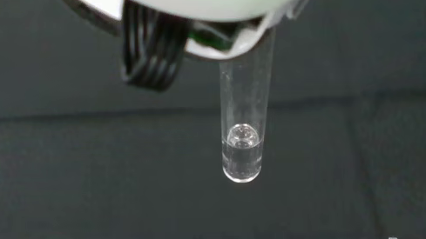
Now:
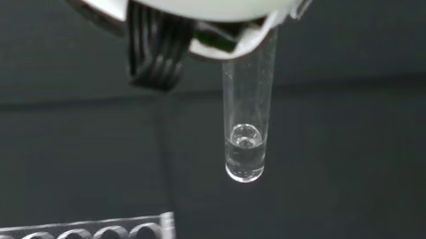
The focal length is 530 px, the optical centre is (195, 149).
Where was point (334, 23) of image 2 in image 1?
out of view
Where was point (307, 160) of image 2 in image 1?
out of view
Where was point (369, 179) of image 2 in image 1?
out of view
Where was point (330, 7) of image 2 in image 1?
out of view
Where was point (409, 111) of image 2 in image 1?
out of view
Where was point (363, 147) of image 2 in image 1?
out of view
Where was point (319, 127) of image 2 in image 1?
out of view
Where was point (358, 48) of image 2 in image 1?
out of view
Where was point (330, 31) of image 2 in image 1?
out of view
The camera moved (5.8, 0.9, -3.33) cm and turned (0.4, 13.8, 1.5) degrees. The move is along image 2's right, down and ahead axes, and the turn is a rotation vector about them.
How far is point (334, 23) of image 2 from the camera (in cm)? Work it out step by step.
Match in image 1: out of view, so can't triangulate
Estimated depth ≈ 65.5 cm
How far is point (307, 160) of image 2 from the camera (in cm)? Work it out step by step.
Match in image 1: out of view, so can't triangulate
Estimated depth ≈ 50.6 cm
